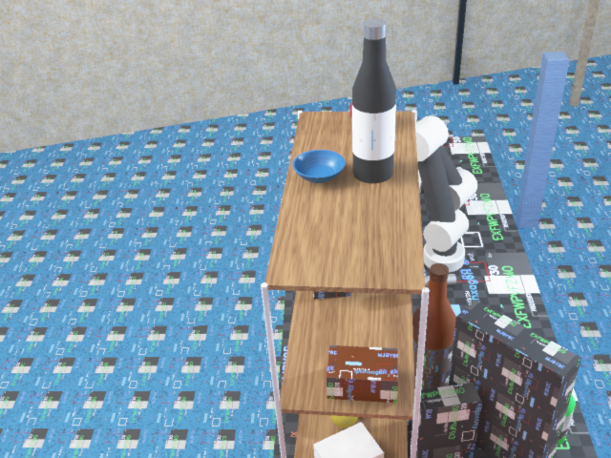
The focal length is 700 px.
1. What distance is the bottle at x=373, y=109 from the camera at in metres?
The photo places the bottle at x=373, y=109 at a depth of 0.956m.
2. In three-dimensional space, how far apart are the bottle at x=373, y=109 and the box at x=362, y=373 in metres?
The vector from the bottle at x=373, y=109 to the box at x=362, y=373 has a length of 0.370m.
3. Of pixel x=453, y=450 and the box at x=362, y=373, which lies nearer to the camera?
Weighing pixel x=453, y=450 against the box at x=362, y=373 for camera distance, the nearer is the box at x=362, y=373.
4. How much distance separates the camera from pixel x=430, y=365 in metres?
Measured from the camera, pixel x=430, y=365 is 1.245m away.
